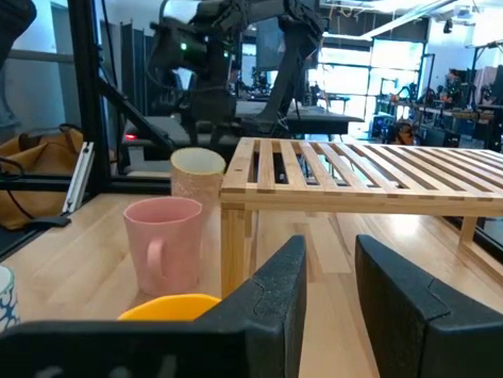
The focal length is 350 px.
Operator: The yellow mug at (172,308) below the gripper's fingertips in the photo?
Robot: yes
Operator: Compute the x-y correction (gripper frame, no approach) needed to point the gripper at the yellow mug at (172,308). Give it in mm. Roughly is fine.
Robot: left by 107 mm, then down by 114 mm
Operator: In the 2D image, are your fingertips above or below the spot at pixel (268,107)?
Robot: below
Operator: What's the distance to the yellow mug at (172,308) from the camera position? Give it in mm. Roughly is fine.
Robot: 251 mm
